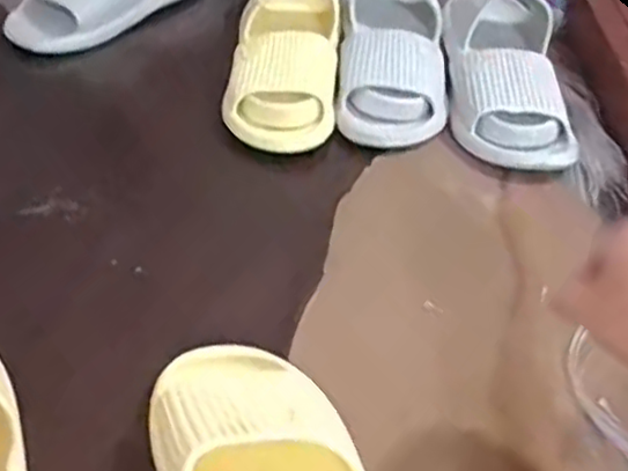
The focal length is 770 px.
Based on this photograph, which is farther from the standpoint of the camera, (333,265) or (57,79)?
(57,79)

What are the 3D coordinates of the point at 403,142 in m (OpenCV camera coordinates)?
(0.087, -0.090, 0.754)

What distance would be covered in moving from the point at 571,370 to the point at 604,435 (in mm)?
53

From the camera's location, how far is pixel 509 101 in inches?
29.43

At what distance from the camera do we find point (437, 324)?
553mm

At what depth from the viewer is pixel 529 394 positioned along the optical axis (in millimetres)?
512

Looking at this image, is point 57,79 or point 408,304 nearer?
point 408,304

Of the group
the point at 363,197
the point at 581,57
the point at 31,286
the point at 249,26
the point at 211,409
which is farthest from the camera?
the point at 581,57

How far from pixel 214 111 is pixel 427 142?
20.9 cm

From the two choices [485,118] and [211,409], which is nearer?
[211,409]

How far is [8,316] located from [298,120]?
0.305 meters

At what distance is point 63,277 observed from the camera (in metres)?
0.610

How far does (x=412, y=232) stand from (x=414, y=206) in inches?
1.56

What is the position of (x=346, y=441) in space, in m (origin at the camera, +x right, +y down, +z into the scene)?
(0.018, 0.111, 0.421)

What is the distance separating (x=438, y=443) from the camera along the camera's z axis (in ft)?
1.545

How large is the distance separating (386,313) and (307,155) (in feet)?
0.739

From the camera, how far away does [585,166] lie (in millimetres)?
725

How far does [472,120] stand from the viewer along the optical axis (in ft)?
2.442

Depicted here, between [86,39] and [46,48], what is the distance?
5.0cm

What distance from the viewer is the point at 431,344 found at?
1.769 feet

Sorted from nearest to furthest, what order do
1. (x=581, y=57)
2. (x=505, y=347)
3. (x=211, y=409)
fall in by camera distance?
(x=211, y=409)
(x=505, y=347)
(x=581, y=57)

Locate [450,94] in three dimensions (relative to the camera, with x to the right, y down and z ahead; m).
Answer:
(0.138, -0.143, 0.781)

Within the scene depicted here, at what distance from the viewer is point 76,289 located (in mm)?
605
